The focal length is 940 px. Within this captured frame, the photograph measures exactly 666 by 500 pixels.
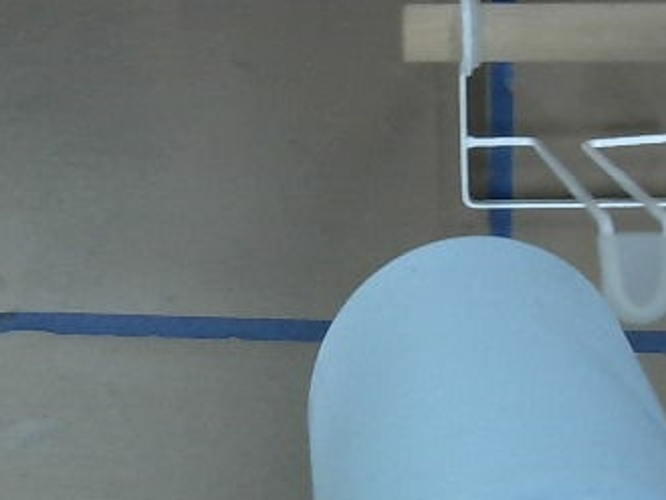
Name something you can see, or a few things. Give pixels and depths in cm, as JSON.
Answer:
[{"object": "IKEA cup", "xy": [499, 420], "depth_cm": 13.0}]

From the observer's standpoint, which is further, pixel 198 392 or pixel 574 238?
pixel 198 392

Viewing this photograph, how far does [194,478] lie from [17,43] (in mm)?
218

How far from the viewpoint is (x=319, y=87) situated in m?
0.416

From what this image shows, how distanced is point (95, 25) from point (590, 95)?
0.723ft

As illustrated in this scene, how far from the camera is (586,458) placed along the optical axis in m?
0.123

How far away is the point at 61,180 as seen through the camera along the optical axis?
45.0 cm

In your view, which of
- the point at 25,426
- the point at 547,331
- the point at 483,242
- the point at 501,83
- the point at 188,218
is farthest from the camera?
the point at 25,426

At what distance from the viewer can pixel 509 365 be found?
0.465ft

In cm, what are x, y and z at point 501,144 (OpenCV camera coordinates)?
(7.1, -4.5, 39.4)

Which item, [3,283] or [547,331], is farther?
[3,283]

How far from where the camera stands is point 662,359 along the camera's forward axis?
1.322 ft

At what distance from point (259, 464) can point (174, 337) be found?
73 millimetres

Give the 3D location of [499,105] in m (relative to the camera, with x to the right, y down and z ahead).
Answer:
(0.071, -0.062, 0.397)

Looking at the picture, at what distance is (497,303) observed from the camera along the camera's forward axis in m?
0.160

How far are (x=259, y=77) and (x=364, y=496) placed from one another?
12.21 inches

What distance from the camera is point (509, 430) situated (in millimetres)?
128

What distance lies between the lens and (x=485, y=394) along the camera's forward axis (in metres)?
0.136
